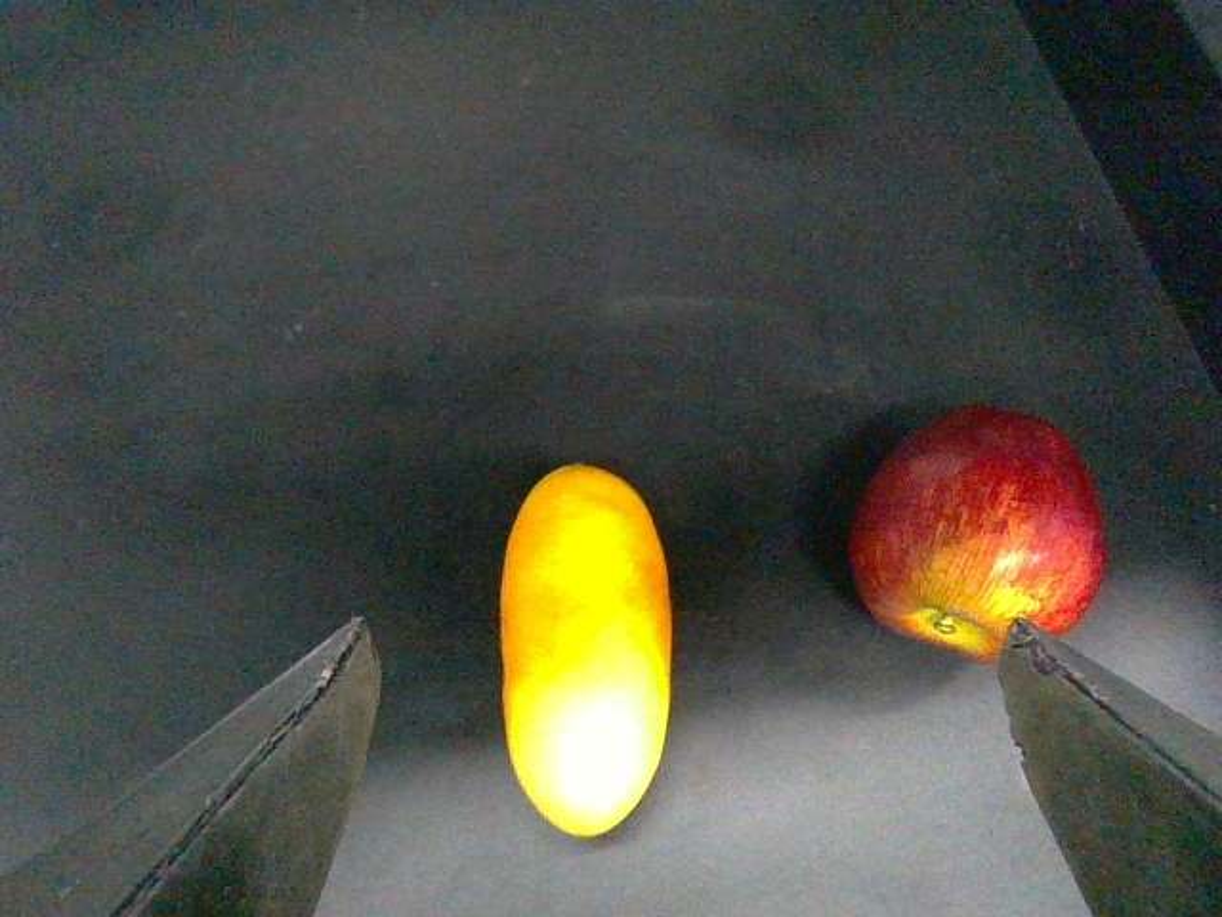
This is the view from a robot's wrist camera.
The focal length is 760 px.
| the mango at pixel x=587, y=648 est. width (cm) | 5.2 |
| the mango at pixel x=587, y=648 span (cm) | 11.5 |
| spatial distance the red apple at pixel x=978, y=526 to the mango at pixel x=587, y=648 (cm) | 12.0 |
